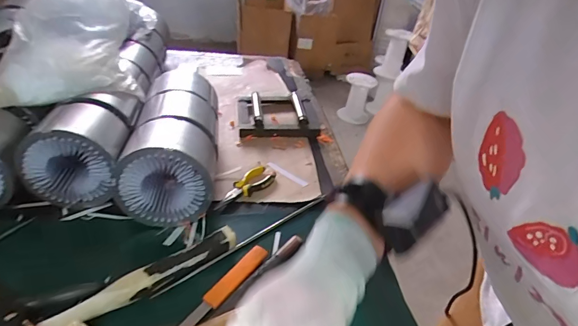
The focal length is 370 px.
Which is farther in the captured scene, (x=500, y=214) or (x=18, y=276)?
(x=18, y=276)

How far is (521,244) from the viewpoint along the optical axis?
0.25m

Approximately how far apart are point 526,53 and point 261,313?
0.23m

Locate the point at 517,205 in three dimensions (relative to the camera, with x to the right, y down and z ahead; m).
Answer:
(0.152, 0.028, 0.245)

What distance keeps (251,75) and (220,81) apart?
117mm

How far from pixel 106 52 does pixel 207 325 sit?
683 mm

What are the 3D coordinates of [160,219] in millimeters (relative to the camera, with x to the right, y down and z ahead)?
(-223, 97, 643)

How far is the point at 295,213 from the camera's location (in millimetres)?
699

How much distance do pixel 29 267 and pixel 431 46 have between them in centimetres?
64.6

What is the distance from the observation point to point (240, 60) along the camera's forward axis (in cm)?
144.1

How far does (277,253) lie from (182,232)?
0.576 feet

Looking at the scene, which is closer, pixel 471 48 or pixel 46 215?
pixel 471 48

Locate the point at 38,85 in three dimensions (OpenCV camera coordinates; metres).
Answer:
(-0.473, -0.147, 0.700)

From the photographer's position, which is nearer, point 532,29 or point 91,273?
point 532,29

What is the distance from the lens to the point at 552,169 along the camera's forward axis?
0.22 meters

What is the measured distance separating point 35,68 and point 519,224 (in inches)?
30.98

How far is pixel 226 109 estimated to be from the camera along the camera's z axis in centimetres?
113.7

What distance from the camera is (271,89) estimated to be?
3.892 feet

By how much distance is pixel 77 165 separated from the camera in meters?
0.63

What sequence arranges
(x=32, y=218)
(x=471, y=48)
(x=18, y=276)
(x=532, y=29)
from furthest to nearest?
1. (x=32, y=218)
2. (x=18, y=276)
3. (x=471, y=48)
4. (x=532, y=29)

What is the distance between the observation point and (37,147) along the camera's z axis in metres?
0.60

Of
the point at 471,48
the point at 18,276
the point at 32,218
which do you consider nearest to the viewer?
the point at 471,48

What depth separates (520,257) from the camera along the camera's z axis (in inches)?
10.20
